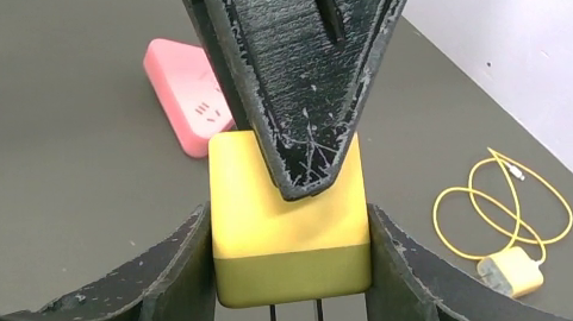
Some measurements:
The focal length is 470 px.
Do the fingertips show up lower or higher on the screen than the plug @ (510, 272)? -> Higher
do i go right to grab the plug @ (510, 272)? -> Yes
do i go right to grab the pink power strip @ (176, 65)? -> No
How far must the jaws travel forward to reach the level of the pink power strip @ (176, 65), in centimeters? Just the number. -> 29.3
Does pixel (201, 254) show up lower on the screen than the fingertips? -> Yes
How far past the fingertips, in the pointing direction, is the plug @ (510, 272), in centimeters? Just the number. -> 10.9
